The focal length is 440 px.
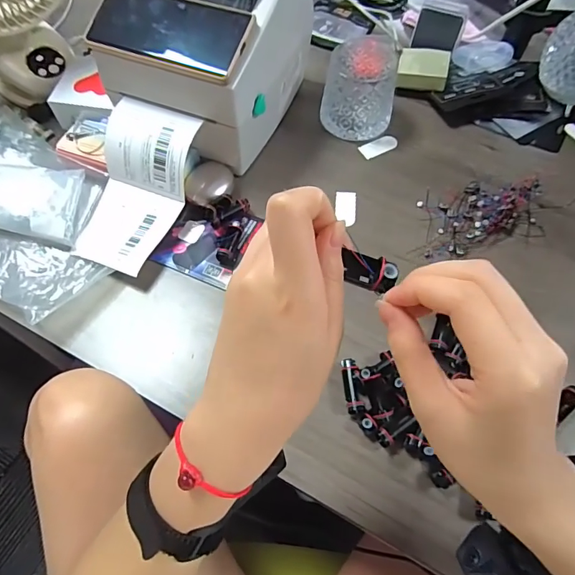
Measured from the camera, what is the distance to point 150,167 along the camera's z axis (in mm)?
476

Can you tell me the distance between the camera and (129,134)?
0.472m

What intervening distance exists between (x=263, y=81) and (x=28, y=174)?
0.284 meters

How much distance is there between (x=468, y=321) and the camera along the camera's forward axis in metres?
0.181

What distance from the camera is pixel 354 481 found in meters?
0.373

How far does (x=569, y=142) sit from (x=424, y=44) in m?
0.236

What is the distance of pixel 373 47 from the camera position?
21.60 inches

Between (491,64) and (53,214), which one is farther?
(491,64)

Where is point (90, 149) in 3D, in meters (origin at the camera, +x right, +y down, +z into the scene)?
(-0.234, -0.162, 0.518)

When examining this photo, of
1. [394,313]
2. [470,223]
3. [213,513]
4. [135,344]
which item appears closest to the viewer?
[394,313]

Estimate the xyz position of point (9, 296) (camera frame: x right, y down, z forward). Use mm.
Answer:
(-291, 10, 448)

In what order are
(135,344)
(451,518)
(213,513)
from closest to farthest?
(213,513)
(451,518)
(135,344)

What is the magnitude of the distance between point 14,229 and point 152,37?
0.255 m

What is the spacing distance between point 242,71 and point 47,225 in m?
0.264

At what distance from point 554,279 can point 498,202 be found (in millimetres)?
103

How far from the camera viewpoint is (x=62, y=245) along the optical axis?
482 mm

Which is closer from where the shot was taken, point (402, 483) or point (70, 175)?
point (402, 483)

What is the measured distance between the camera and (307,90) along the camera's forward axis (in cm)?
62.0

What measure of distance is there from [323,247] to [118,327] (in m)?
0.321

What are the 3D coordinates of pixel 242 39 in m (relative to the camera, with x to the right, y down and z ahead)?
(-0.045, -0.235, 0.429)

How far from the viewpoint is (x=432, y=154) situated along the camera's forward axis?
0.561 m

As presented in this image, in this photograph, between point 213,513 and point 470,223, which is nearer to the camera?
point 213,513

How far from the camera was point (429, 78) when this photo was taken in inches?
23.37
